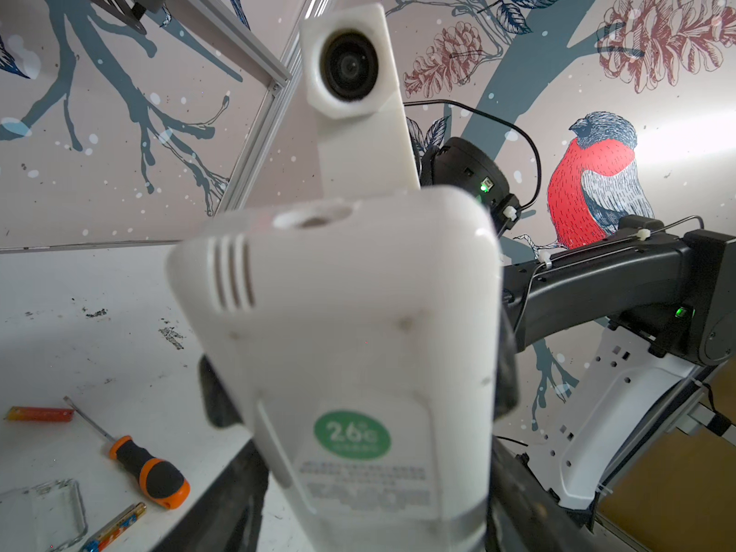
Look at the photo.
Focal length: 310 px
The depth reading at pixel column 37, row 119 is 40.7 centimetres.
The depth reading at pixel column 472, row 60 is 61.7 centimetres.
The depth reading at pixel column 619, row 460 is 33.7 centimetres.
